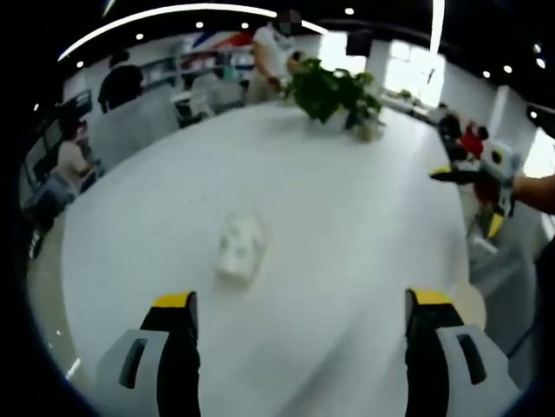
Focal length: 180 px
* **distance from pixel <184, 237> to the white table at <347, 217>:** 31.9 cm
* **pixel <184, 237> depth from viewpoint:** 29.7 cm
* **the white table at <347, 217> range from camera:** 36.0 cm
